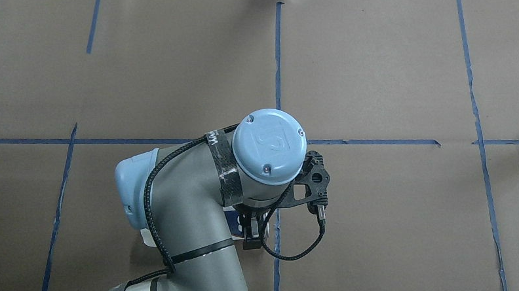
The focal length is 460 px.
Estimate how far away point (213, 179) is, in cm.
46.0
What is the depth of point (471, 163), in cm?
88.6
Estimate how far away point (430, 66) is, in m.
0.97
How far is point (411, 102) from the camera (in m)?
0.93
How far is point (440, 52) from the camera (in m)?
0.98
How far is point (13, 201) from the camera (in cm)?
85.2
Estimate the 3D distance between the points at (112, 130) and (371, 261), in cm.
55.7
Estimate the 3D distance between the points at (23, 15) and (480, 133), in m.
1.00
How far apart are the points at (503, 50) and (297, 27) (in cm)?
44.2
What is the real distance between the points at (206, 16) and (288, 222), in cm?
50.9
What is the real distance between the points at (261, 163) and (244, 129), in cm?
3.9
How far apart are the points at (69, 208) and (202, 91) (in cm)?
34.3
